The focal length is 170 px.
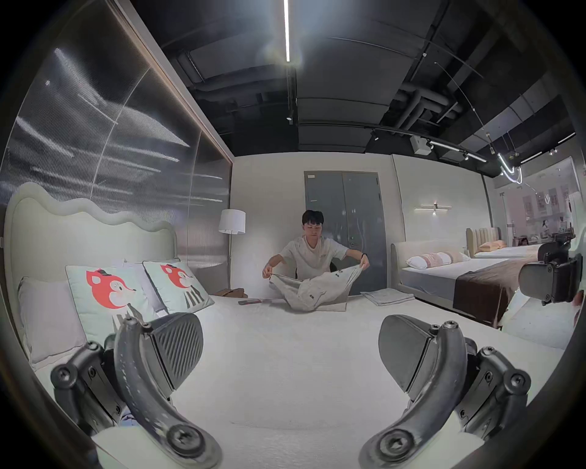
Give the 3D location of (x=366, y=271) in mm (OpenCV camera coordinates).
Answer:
(1274, 661, 2815)

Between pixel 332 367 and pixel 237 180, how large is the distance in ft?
10.380

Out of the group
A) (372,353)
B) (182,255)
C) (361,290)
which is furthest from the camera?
(361,290)

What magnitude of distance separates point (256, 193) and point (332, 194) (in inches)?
52.70

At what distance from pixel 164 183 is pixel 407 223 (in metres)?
3.741

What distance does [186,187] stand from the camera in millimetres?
1695

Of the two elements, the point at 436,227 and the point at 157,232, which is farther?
the point at 436,227

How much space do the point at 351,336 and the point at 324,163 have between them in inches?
117.86

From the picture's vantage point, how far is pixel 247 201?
116.80 inches

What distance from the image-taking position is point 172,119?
1261mm

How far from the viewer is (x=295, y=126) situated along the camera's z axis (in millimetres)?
2438

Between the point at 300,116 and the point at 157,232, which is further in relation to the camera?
the point at 300,116

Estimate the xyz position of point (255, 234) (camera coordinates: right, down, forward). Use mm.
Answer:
(-650, 11, 2871)

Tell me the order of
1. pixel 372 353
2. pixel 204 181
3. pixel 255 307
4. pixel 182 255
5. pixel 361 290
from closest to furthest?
pixel 372 353 → pixel 255 307 → pixel 182 255 → pixel 204 181 → pixel 361 290

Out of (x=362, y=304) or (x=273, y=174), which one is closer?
(x=362, y=304)

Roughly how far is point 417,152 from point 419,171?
49.9 centimetres

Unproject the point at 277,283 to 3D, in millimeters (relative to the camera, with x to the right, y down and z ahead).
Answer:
(-103, 310, 1062)

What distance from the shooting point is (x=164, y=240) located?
1.231 meters

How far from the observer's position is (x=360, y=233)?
2885 mm

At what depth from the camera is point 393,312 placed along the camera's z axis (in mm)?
784

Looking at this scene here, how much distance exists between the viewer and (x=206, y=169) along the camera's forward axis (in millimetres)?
2151

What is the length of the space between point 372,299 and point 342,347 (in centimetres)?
60.3

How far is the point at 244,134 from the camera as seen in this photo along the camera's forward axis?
10.369ft
